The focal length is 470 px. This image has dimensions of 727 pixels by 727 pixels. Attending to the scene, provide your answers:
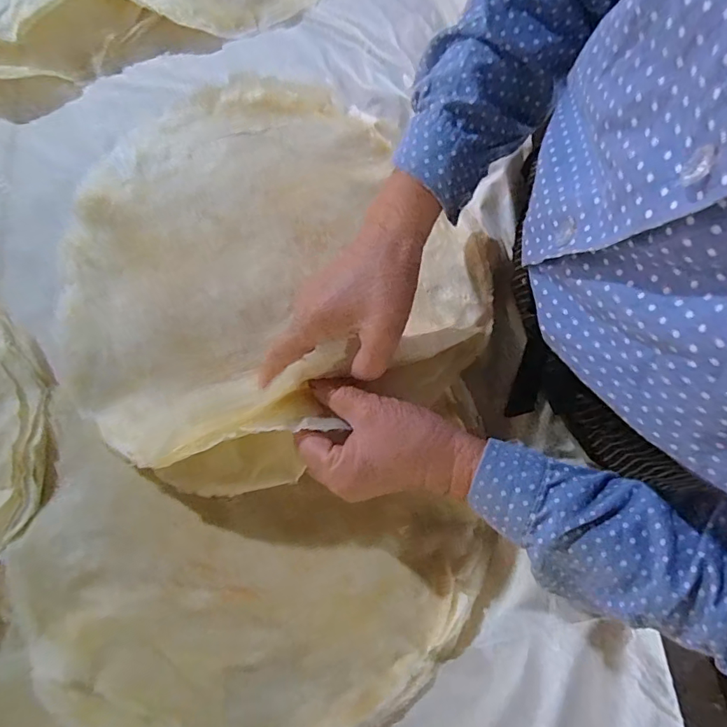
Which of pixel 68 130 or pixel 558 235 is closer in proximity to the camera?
pixel 558 235

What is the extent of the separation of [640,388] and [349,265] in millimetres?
180

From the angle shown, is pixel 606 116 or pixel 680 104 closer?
pixel 680 104

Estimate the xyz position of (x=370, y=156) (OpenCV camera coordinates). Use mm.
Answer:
(7, -201, 457)

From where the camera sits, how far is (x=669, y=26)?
0.503ft

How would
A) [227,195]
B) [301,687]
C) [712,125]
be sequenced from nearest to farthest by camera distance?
[712,125], [301,687], [227,195]

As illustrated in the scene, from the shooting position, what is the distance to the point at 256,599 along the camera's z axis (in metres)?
0.369

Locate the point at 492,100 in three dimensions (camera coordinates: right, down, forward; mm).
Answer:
(79, -161, 286)

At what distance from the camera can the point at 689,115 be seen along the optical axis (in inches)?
5.99

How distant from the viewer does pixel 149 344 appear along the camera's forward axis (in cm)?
41.0

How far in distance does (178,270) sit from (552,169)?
327 millimetres

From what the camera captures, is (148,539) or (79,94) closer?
(148,539)

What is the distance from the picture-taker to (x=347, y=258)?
308mm

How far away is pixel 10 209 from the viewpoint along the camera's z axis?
45.2 cm

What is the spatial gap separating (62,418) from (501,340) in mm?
389

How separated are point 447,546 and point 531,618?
0.084 metres

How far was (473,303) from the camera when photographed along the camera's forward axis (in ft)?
1.340

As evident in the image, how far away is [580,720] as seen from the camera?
13.72 inches

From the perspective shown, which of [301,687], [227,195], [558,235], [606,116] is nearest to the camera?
[606,116]

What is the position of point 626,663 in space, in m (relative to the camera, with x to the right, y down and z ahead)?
(0.200, 0.228, 0.357)

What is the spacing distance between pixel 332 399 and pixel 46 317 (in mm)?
296

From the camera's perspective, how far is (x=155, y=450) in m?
0.354

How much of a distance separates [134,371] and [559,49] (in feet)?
1.280
